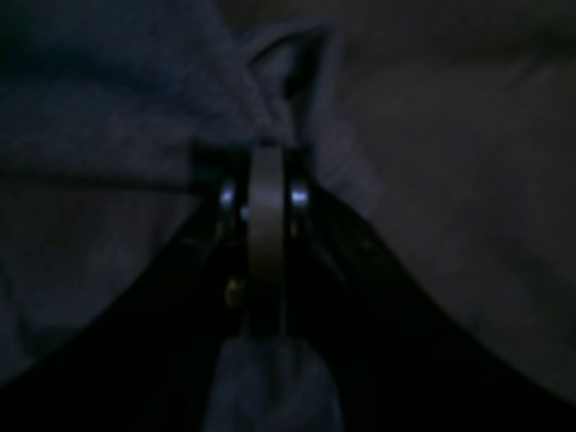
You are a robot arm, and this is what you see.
1. What's the range from the camera to the surface at (498,27)?
0.154 m.
2. How far is the surface at (355,99) located from the surface at (449,137)?
0.038 m.
3. Quick one: depth of the surface at (449,137)?
0.160 m.
4. Compute the norm of the vector from the surface at (545,203) to the surface at (328,11).
0.111 m.
5. Given the surface at (273,90) and the surface at (545,203), return the one farther from the camera.
The surface at (545,203).
6. the depth at the surface at (328,11)?
0.144 m.
7. Work out how far the surface at (355,99) is from the camera's viewpoint.
0.152 m.
